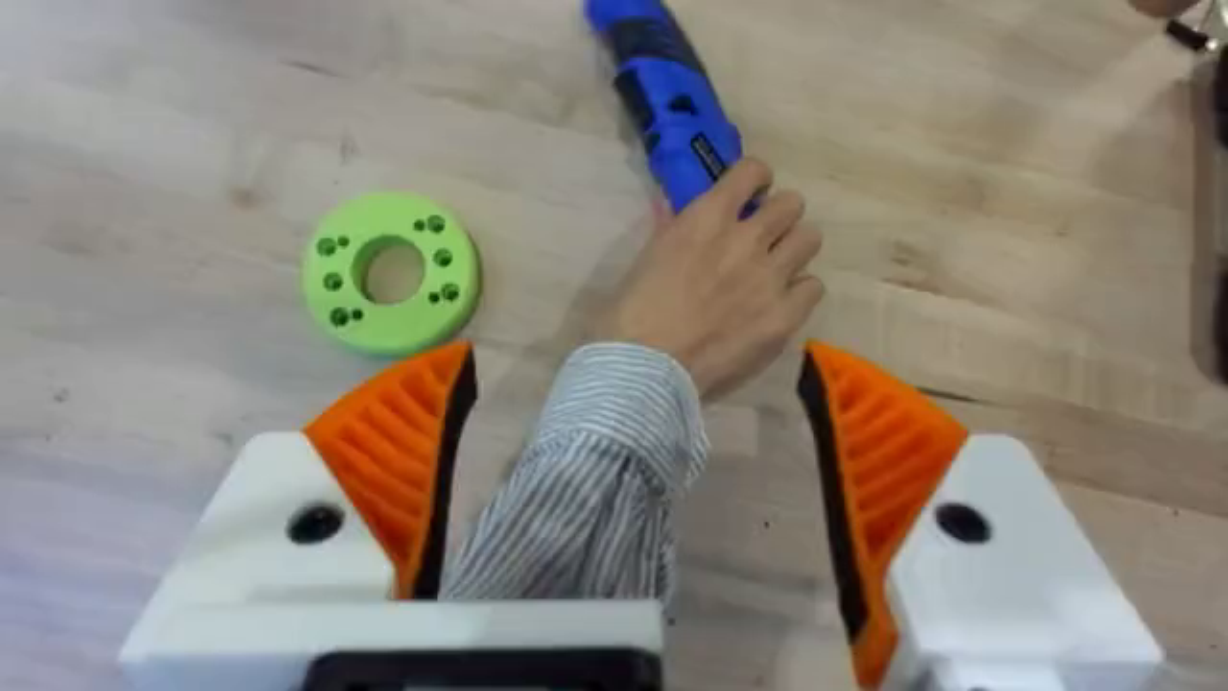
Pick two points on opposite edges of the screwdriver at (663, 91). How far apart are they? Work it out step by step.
True size ≈ 4.2 cm
Edge pixels: (627, 107), (705, 75)
Size in pixels = √((705 − 627)² + (107 − 75)²) = 84 px
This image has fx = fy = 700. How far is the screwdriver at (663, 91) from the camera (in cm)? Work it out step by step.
Depth = focal length × true size / size in pixels = 700 × 4.2 / 84 = 35.0 cm
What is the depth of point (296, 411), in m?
0.41
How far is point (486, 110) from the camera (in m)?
0.38
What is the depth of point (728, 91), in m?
0.39
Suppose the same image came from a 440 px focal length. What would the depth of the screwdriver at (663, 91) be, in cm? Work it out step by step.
Depth = focal length × true size / size in pixels = 440 × 4.2 / 84 = 22.0 cm
